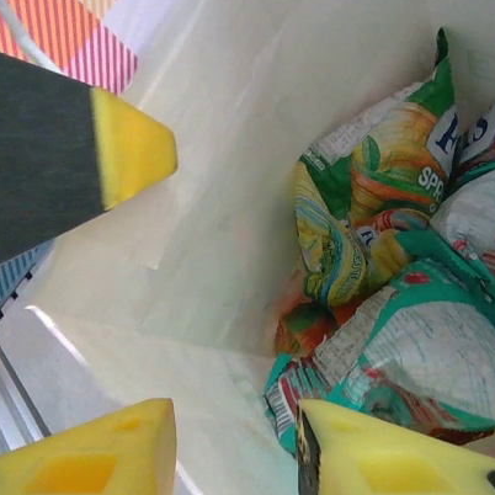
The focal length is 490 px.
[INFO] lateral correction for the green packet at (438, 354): right 76 mm
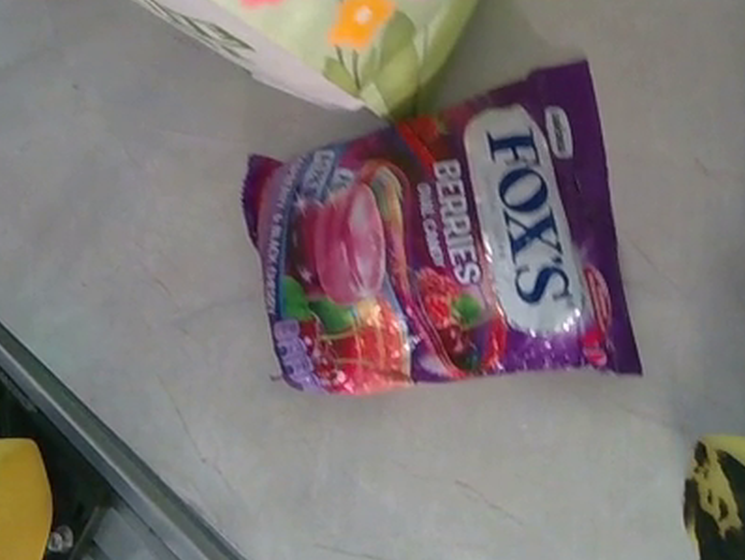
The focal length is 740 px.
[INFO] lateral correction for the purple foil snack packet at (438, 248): right 32 mm
